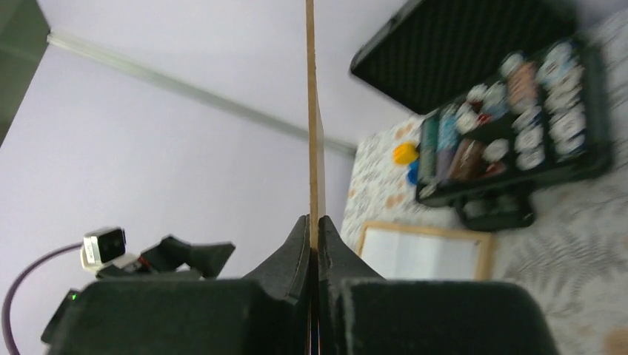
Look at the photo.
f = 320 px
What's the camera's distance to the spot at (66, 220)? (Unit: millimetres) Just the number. 793
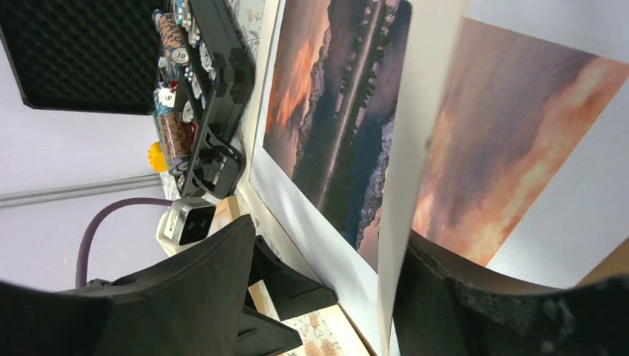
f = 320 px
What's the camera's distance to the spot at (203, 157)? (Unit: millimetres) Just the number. 488
